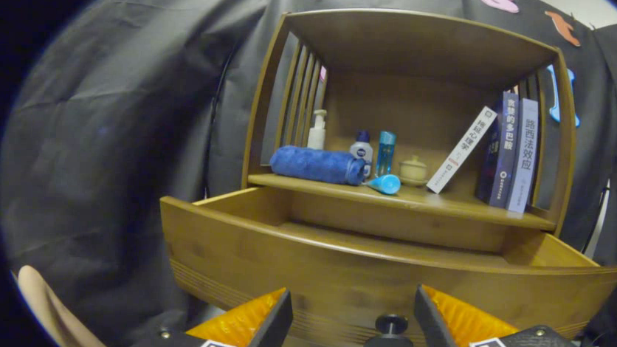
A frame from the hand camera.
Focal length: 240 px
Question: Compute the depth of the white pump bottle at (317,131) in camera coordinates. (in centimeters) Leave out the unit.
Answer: 63.0

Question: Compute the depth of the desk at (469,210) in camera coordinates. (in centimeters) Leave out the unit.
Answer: 29.8

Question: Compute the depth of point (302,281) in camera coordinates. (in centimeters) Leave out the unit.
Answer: 17.2

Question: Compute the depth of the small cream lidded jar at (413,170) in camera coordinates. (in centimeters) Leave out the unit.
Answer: 53.2

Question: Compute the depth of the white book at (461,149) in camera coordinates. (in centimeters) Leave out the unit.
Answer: 42.9

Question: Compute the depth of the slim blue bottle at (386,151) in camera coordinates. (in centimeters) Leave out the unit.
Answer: 57.6

